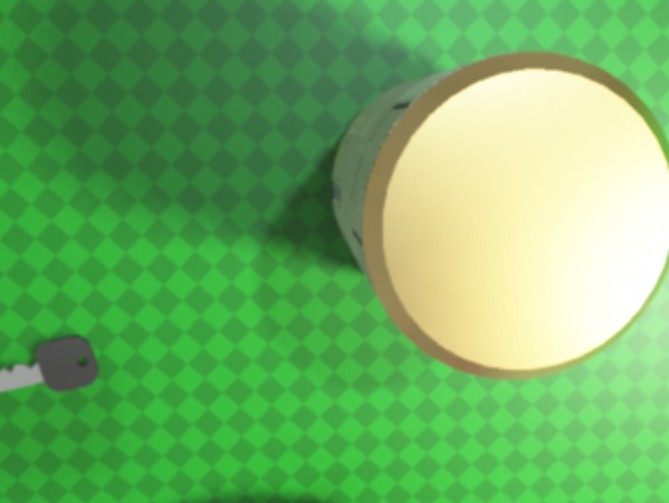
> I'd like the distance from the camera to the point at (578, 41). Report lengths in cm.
27.3
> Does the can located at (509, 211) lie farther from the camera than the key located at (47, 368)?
No
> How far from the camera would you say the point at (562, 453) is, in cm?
29.8
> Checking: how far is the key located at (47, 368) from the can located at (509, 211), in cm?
18.4
